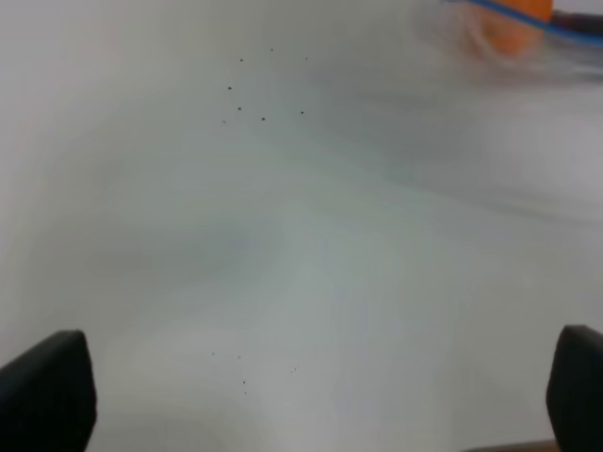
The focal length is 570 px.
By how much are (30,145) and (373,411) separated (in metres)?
0.305

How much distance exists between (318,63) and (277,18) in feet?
0.174

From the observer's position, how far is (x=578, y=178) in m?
0.429

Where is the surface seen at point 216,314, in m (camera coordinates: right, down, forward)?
(-0.056, 0.061, 0.383)

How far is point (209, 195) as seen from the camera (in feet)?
1.351

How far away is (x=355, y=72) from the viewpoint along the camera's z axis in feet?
1.482

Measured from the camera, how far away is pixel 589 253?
40.8 centimetres

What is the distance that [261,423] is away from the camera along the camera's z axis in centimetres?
36.0

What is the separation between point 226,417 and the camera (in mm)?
361

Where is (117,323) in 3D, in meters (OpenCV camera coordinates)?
(-0.120, 0.066, 0.379)

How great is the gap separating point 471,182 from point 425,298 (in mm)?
96

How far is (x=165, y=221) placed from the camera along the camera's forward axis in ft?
1.325

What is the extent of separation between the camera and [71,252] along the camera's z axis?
1.293ft

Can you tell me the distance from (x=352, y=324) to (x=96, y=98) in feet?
0.835

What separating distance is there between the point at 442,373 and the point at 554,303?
94 millimetres

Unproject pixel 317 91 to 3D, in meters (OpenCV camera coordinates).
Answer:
(0.013, -0.102, 0.444)

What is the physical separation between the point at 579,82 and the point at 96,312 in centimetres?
40.3

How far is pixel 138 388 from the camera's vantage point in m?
0.365
